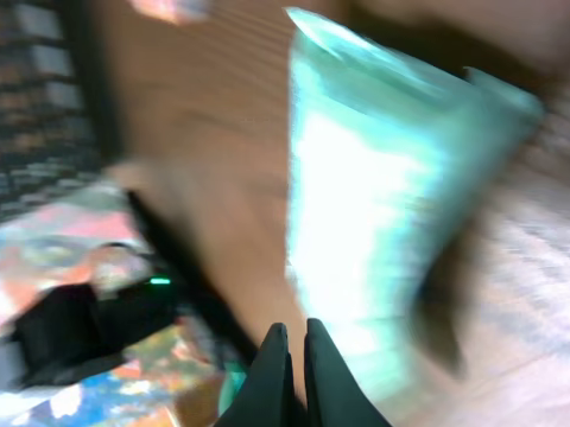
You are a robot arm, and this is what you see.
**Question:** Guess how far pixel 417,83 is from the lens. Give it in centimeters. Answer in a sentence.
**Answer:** Seen from the camera, pixel 417,83 lies at a depth of 11.1 centimeters.

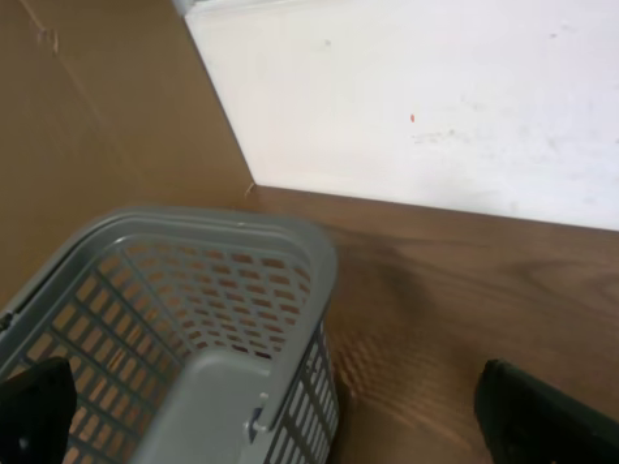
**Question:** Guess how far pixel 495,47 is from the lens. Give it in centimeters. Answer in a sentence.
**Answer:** Seen from the camera, pixel 495,47 lies at a depth of 50.7 centimeters.

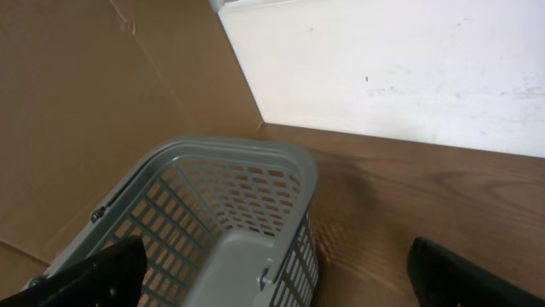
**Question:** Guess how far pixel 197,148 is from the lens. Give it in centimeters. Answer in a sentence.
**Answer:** Seen from the camera, pixel 197,148 lies at a depth of 44.7 centimeters.

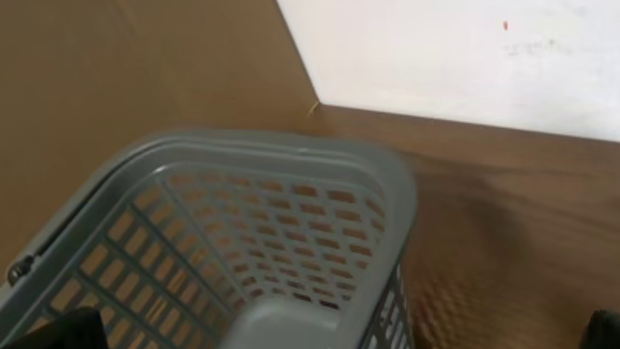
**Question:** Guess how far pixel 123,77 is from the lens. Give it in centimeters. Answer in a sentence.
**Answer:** Seen from the camera, pixel 123,77 lies at a depth of 58.6 centimeters.

